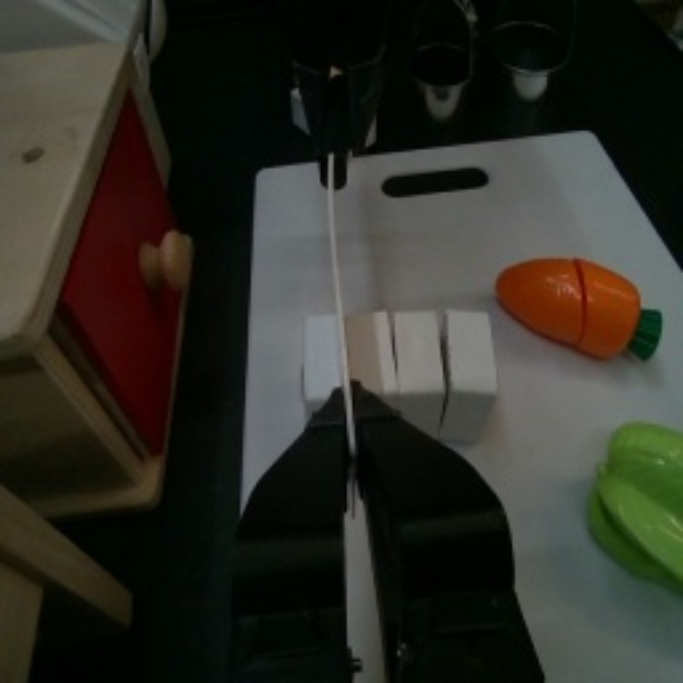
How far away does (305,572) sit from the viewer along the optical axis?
7.1 centimetres

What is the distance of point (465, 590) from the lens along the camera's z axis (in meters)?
0.072

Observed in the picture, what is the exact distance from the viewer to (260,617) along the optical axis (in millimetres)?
71

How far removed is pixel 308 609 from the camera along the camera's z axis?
0.234ft
